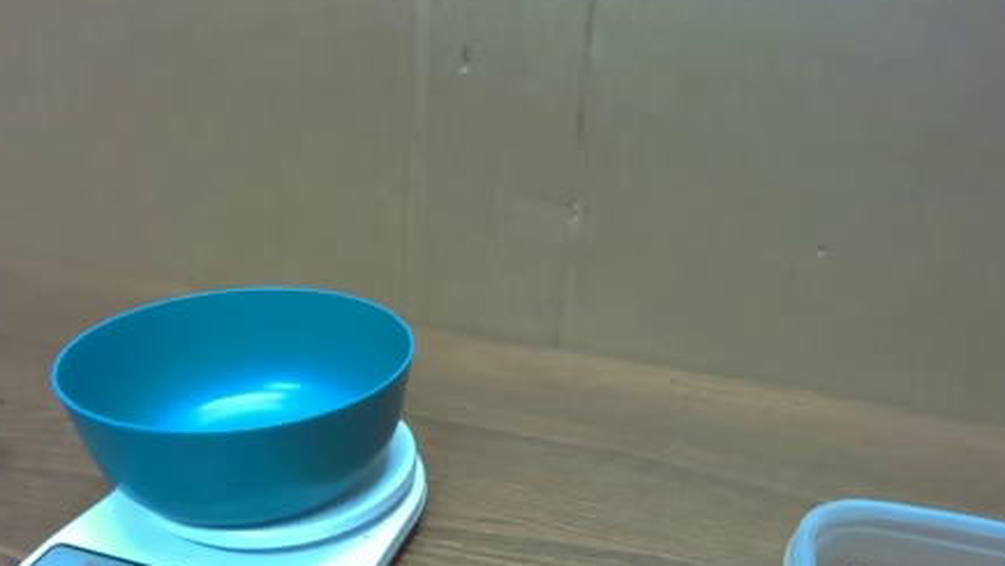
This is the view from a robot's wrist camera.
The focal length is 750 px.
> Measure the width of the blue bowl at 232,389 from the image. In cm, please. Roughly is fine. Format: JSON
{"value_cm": 14}
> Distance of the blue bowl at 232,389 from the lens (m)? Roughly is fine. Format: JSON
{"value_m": 0.44}
